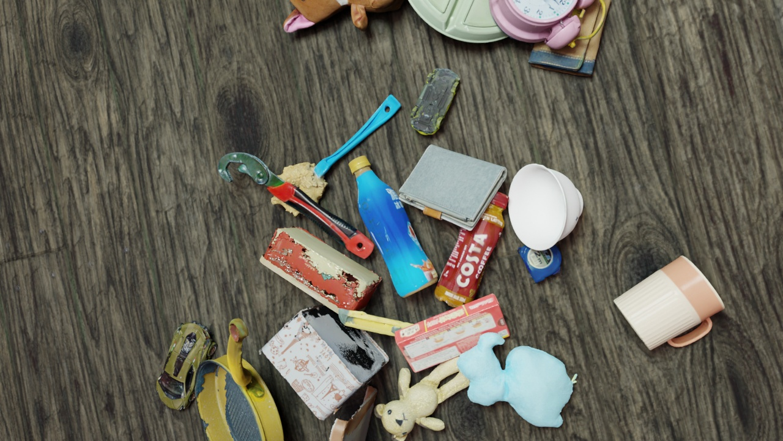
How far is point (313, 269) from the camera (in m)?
0.81
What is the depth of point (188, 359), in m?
0.91
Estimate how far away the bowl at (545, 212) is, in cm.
77.6
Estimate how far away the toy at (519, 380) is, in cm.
79.3
